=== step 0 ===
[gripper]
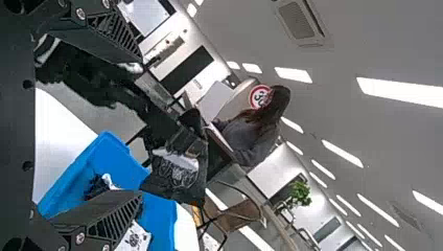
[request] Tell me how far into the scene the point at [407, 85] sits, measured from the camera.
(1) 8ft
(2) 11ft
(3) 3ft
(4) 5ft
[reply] 1
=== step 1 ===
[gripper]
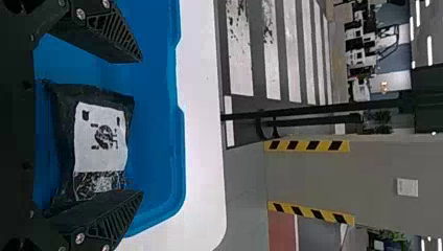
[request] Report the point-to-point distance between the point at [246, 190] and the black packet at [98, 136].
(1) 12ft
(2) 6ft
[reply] 2
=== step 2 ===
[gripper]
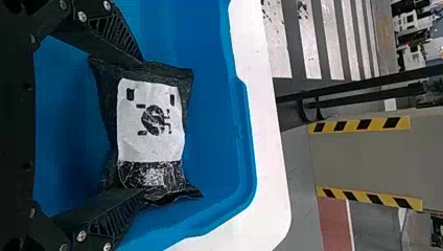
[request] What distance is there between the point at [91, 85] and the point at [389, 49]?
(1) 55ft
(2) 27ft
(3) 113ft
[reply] 2
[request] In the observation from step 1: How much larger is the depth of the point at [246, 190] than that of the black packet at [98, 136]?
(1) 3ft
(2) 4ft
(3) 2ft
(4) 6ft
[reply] 4
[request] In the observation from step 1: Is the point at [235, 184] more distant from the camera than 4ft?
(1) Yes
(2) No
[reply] 1
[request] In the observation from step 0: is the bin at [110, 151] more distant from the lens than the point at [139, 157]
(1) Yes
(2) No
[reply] 2
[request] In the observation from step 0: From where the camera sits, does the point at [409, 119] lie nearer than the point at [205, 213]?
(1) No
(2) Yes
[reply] 1
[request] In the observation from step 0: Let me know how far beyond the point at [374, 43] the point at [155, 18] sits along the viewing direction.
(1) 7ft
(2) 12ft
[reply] 2
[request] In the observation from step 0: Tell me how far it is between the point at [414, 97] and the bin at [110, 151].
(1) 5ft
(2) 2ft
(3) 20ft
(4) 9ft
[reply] 4
